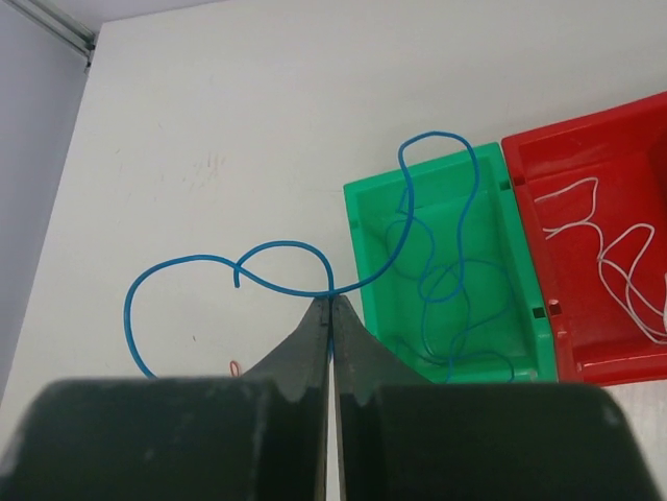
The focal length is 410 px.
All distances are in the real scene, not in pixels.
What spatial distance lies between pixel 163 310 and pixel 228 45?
0.335 meters

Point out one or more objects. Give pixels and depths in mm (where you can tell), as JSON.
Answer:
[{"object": "red bin", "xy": [584, 324], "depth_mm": 311}, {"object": "blue cable", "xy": [283, 244]}, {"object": "small red scrap", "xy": [233, 367]}]

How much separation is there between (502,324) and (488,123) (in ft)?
0.596

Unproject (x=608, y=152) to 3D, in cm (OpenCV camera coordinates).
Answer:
(20.9, -7.9, 30.8)

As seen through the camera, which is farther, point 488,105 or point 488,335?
point 488,105

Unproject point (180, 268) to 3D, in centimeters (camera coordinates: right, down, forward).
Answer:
(-17.6, 1.4, 46.5)

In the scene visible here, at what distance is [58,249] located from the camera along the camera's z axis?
549 mm

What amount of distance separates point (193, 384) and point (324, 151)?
41.1 centimetres

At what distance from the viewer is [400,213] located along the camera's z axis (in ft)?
1.218

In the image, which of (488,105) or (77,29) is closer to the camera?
(488,105)

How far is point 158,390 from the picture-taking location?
3.3 centimetres

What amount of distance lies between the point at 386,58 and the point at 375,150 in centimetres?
10.3

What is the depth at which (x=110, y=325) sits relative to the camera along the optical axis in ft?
1.601

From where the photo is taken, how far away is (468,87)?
385mm

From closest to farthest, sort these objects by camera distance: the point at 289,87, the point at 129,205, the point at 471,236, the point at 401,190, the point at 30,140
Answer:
the point at 401,190 < the point at 471,236 < the point at 289,87 < the point at 129,205 < the point at 30,140

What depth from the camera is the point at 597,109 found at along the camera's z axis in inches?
13.45

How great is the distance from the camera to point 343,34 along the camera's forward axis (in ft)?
1.469

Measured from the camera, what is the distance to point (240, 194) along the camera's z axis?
45.5 cm
